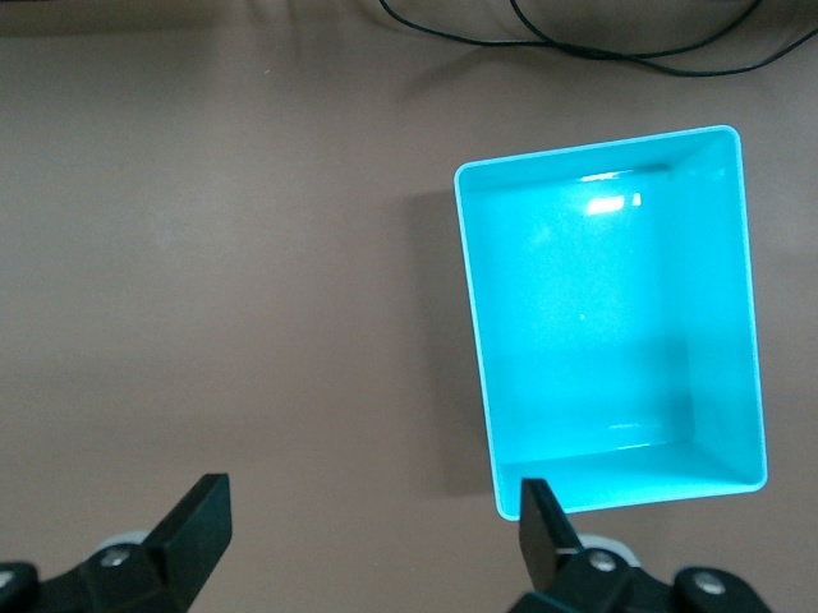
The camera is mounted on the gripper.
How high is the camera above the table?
532 millimeters.
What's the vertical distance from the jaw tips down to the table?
374 millimeters.
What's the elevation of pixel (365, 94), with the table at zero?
0 millimeters.
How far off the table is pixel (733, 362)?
81 millimeters.
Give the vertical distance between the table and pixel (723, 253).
78 millimeters.
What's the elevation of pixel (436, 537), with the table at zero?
0 millimeters.
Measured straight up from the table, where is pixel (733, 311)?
86 millimeters.
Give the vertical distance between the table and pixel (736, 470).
80 millimeters.
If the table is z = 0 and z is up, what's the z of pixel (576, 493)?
76 millimeters.
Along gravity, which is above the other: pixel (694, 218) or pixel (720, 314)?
Pixel (720, 314).
